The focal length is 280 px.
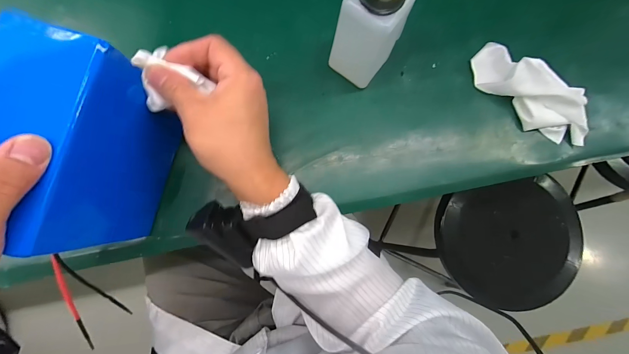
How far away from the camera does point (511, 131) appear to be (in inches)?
12.91

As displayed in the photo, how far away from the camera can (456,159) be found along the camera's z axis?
324 millimetres

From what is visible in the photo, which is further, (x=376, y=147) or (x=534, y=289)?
(x=534, y=289)

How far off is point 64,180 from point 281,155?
18.8 centimetres

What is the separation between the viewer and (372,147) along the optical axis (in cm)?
32.2

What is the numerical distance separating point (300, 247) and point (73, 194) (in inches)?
6.58

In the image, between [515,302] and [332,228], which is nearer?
[332,228]

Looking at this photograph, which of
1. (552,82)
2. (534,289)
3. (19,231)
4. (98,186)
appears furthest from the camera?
(534,289)

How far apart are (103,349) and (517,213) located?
1.33 m

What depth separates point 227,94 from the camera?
0.703 ft

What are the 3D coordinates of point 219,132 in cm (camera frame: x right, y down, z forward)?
(-7.1, -3.3, 21.2)

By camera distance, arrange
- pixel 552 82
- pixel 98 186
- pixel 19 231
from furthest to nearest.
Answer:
pixel 552 82
pixel 98 186
pixel 19 231

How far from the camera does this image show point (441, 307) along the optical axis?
0.25 meters

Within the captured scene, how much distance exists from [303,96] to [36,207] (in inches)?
9.85

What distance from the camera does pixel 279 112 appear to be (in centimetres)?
32.8

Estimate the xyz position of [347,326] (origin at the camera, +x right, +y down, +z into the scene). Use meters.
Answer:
(0.031, 0.141, 0.266)

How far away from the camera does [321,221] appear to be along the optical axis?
244 mm

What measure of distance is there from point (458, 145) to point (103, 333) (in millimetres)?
1247

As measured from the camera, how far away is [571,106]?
1.006 ft

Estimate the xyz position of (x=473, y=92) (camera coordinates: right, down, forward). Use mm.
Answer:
(187, -100, 332)

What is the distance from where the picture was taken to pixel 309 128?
1.078 feet

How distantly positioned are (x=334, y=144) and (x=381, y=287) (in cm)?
15.9

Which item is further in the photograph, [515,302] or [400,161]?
[515,302]
